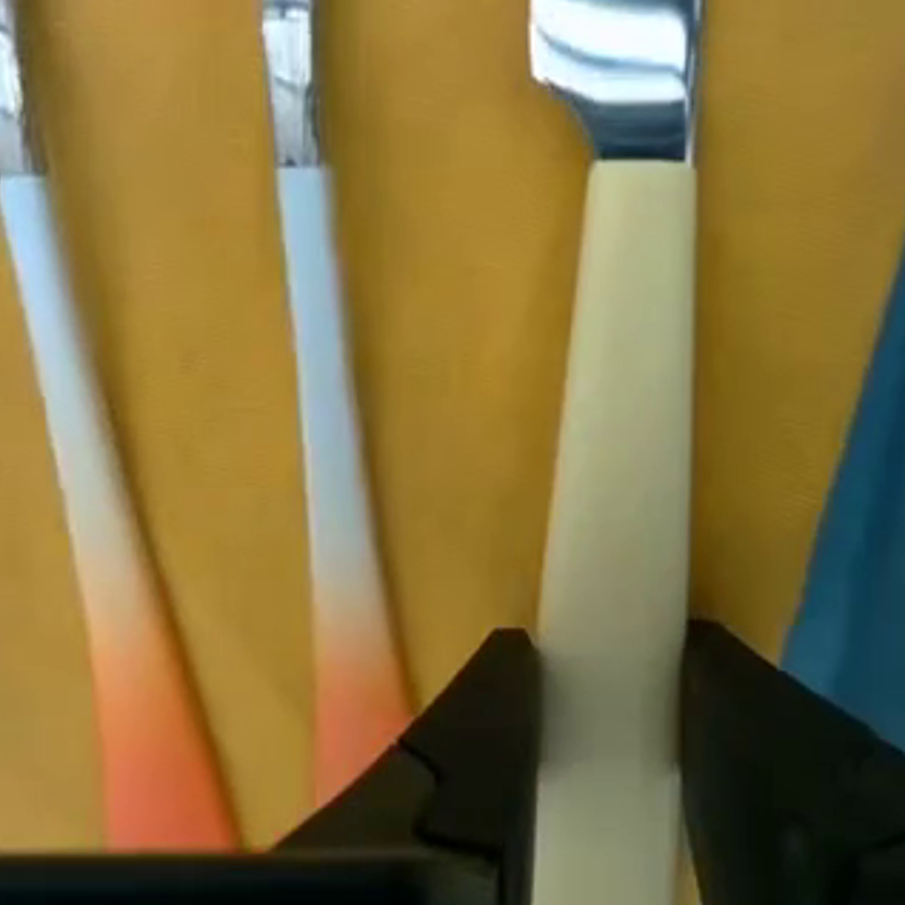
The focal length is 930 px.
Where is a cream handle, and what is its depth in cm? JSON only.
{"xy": [612, 572], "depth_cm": 9.3}
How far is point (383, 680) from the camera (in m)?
0.110
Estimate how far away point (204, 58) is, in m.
0.092
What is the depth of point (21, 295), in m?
0.103
